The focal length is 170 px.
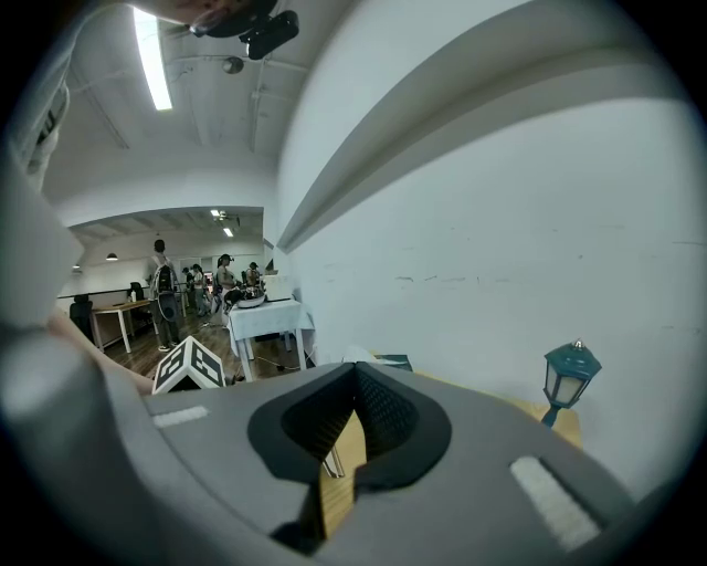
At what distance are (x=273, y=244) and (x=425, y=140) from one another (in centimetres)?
230.3

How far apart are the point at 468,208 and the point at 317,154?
0.710 meters

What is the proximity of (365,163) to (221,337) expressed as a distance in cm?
340.9

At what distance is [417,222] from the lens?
18.16 inches

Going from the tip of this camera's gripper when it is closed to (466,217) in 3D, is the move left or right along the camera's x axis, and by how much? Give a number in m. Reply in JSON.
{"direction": "right", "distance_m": 0.267}

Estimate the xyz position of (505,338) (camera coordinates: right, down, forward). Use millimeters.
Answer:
(325, 128, 279)

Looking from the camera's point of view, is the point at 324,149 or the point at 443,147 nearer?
the point at 443,147

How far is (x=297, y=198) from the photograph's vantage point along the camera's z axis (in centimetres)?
100.6

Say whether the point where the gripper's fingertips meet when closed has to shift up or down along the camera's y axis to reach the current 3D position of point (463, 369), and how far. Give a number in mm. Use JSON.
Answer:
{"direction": "down", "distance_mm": 184}

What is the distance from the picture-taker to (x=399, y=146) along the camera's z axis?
0.462 metres

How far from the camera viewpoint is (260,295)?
135.1 cm

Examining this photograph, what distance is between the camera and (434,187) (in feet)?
1.287

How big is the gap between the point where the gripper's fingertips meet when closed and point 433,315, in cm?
41.1

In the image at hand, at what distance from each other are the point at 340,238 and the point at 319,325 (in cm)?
75.3

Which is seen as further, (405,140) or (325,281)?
(325,281)

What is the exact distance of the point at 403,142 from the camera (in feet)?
1.454

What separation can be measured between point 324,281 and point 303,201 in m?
0.531

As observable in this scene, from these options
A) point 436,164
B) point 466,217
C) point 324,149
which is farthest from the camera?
point 324,149

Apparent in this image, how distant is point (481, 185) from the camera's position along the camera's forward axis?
29.1cm

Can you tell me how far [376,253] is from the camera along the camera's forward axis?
63.8cm

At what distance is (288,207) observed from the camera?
1290 mm

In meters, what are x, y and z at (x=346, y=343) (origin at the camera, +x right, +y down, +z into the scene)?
(-0.055, 0.364, 0.922)

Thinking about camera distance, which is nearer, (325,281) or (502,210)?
(502,210)

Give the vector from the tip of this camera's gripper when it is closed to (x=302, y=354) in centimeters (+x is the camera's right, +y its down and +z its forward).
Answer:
(-48.1, 62.3, 129.8)

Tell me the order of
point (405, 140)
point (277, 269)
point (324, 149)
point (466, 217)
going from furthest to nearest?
point (277, 269), point (324, 149), point (405, 140), point (466, 217)

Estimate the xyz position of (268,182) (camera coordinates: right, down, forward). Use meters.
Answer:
(-1.327, -1.482, 2.173)

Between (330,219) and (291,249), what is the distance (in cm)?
123.4
